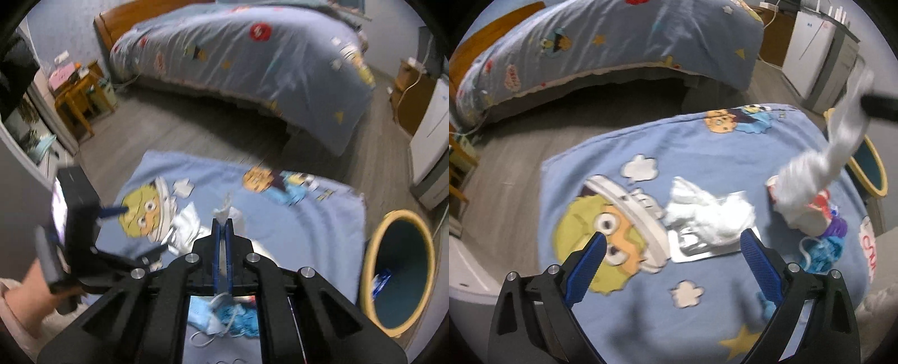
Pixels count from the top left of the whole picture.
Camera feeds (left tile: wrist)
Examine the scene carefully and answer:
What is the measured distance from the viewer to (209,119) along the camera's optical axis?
0.84 meters

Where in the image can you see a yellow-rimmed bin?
(399, 269)

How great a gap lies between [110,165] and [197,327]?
0.86 m

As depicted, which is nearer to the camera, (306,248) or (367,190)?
(306,248)

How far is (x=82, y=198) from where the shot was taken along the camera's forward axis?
0.331 ft

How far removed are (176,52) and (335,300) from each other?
928 millimetres

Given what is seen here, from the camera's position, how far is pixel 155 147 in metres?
0.78

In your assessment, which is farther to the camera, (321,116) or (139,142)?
(139,142)

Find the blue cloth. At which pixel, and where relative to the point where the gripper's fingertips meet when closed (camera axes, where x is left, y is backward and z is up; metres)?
(295, 224), offset (-0.123, -0.141, -0.033)

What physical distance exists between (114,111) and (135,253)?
4.470 ft

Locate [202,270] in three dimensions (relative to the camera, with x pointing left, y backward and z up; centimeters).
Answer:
(0.9, -7.4, -4.2)

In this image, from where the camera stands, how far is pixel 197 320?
7.19 inches

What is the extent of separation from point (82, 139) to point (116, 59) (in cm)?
80.0

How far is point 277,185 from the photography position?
31.2 centimetres

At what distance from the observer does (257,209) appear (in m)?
0.30

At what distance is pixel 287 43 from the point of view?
332mm

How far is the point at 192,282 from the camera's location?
0.220 ft

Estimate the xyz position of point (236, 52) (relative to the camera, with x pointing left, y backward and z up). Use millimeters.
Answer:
(-49, -450, 438)

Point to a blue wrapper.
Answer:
[382,282]

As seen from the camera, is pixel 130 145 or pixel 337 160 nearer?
pixel 337 160
